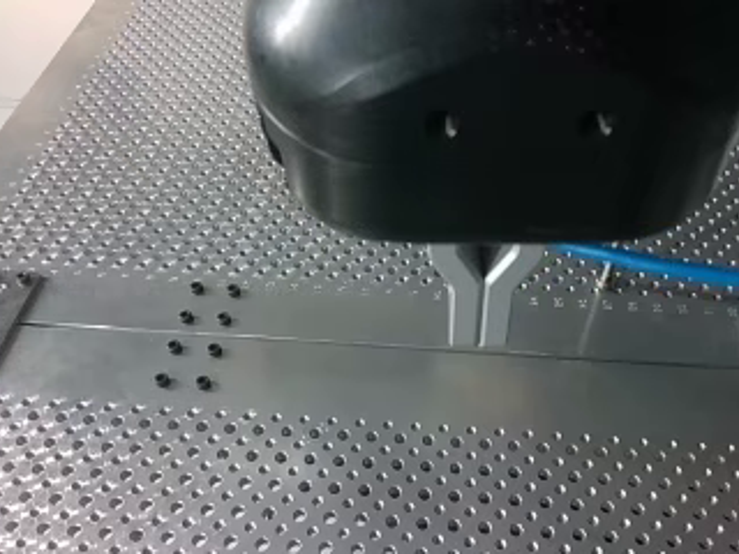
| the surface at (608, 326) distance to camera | 55 centimeters |
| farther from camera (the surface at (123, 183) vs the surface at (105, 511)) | the surface at (123, 183) |
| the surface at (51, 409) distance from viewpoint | 52 centimeters |
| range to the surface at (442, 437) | 49 centimeters |
